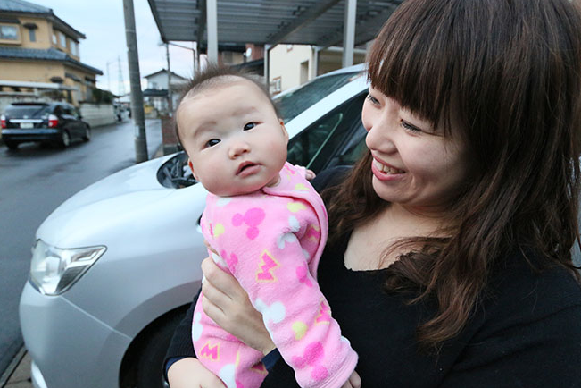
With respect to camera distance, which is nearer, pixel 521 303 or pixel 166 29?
pixel 521 303

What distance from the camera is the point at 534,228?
843mm

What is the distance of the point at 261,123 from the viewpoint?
102 centimetres

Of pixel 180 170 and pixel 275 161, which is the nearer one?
pixel 275 161

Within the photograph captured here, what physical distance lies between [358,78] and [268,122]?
4.61ft

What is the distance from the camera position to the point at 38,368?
182 centimetres

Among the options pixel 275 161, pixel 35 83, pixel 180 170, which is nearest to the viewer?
pixel 275 161

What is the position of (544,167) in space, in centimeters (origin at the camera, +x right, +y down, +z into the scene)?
(58, -6, 82)

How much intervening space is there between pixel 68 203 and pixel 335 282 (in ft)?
6.59

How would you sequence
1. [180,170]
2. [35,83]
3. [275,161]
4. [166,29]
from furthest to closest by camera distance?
[35,83], [166,29], [180,170], [275,161]

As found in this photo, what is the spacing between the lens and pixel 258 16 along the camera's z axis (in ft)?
28.9

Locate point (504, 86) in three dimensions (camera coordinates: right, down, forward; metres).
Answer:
(0.44, -0.22, 0.74)

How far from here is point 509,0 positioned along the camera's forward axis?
0.75 metres

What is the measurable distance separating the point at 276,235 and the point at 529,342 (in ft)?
1.85

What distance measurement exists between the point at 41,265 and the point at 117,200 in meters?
0.46

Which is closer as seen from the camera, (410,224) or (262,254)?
(262,254)

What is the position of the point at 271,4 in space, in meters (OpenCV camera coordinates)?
(-0.40, -4.04, 7.83)

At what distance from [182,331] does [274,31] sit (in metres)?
10.5

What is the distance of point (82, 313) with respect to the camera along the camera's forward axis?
1.72 metres

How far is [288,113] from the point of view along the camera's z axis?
8.16 ft

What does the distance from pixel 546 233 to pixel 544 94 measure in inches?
12.7

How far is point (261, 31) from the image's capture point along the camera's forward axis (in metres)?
10.5

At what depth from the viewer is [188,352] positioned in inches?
46.9
